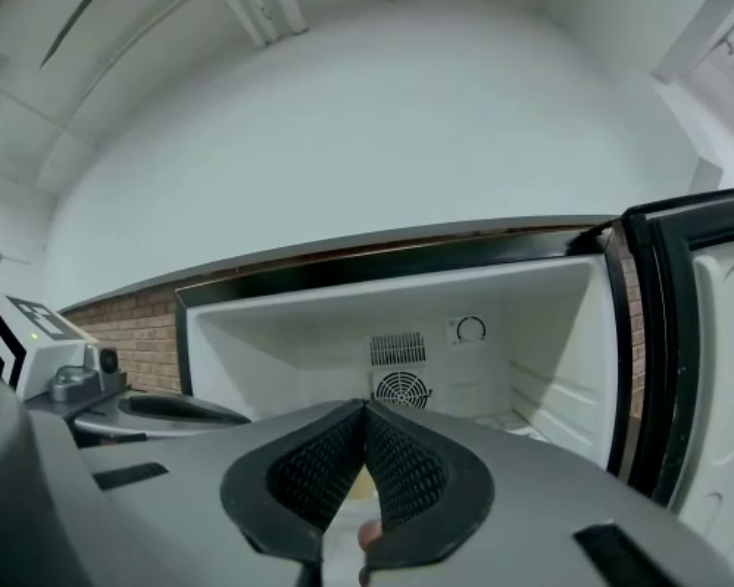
Of the spot at [384, 433] and the spot at [264, 108], the one in front from the camera's view is the spot at [384, 433].
In this photo, of the spot at [539, 209] and the spot at [243, 187], the one closer to the camera is the spot at [539, 209].
From the viewpoint of this photo, the spot at [399, 425] is 3.1 inches away.
Along the optical axis, the spot at [402, 124] is offset behind the spot at [462, 281] by 18.0 inches.
